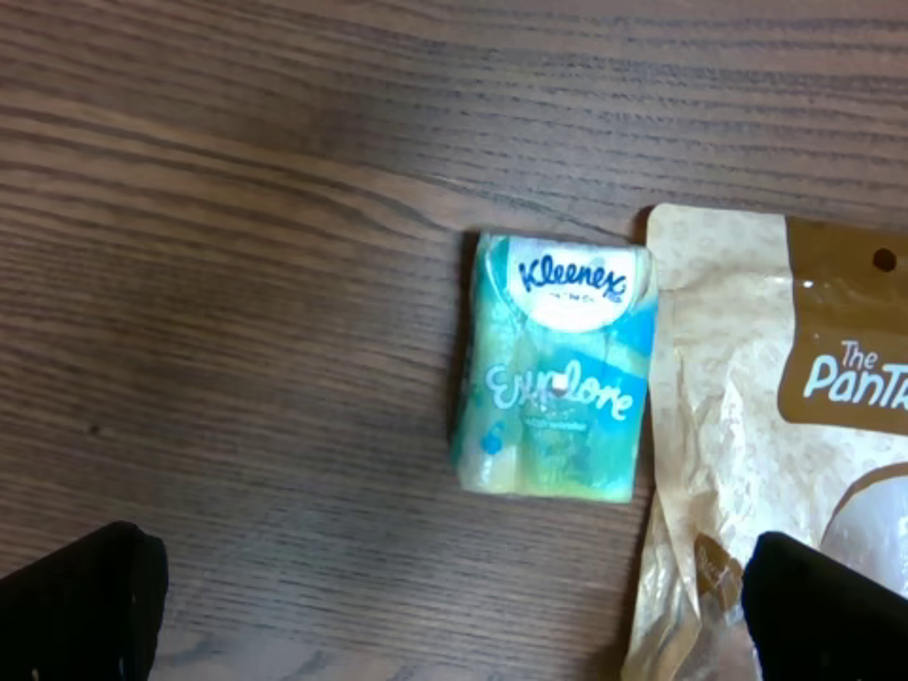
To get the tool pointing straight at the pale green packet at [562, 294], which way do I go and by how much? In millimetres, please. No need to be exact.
32 millimetres to the right and 10 millimetres up
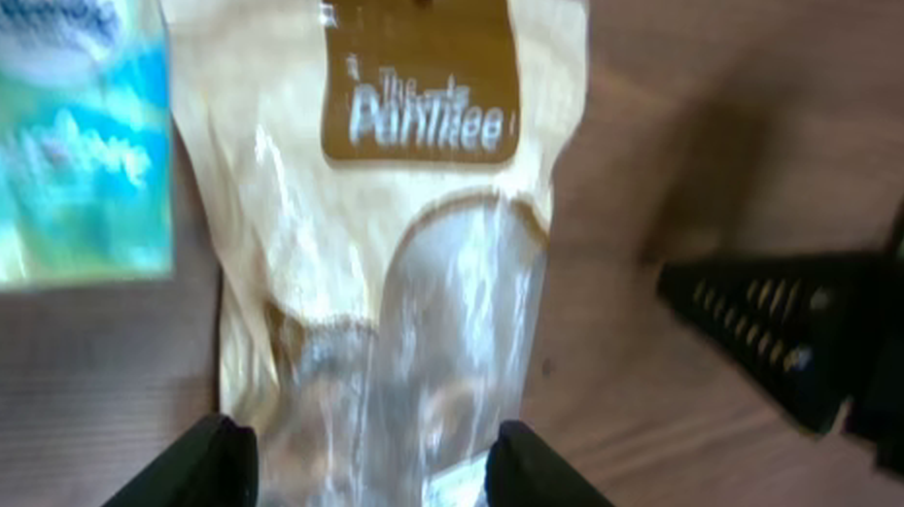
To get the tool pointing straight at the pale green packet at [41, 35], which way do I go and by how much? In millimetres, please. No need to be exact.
72 millimetres to the left and 48 millimetres up
